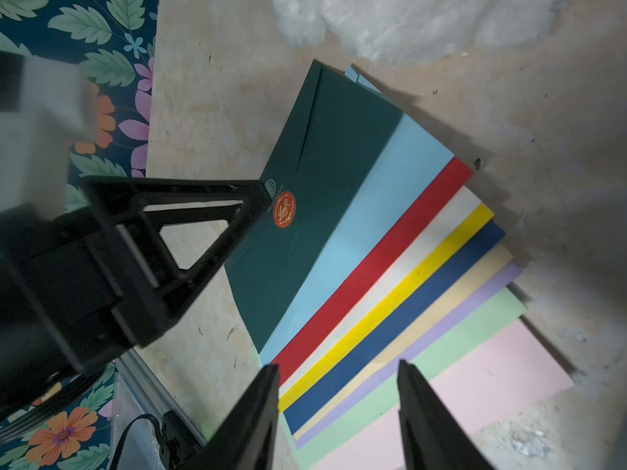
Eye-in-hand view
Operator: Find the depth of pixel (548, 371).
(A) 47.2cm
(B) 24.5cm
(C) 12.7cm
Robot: C
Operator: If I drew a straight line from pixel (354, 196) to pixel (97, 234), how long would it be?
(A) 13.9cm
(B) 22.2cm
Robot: A
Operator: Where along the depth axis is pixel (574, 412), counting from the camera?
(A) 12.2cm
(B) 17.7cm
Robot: A
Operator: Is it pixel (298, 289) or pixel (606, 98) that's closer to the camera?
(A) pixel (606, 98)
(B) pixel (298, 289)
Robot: A
